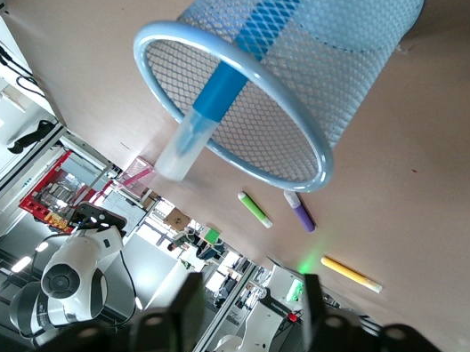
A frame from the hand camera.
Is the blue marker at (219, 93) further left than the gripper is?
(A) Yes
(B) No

(A) Yes

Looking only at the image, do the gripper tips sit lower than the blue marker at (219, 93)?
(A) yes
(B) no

(A) yes

